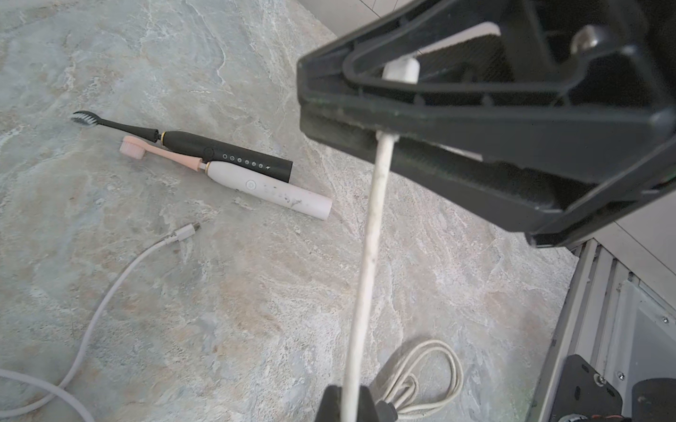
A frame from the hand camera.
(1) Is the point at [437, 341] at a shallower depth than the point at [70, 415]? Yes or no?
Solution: No.
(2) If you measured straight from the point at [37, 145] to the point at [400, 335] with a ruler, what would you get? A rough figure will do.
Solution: Approximately 38 cm.
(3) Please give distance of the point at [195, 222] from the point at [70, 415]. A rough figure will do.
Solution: Approximately 15 cm.
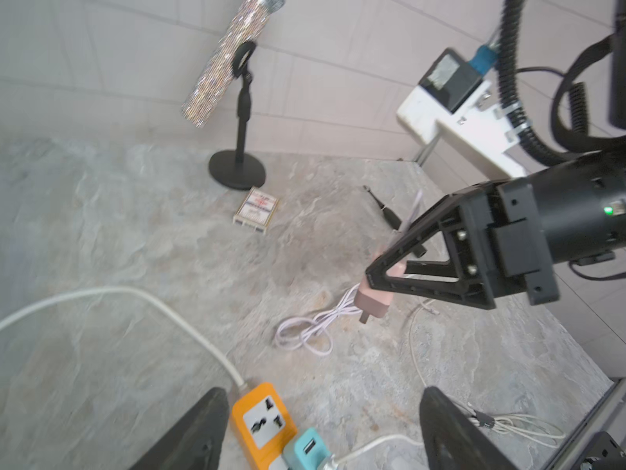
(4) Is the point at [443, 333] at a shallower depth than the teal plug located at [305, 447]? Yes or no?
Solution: No.
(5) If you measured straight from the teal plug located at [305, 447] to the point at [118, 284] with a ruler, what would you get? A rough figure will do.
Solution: Approximately 28 cm.
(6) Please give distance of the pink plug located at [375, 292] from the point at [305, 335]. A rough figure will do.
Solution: Approximately 19 cm.
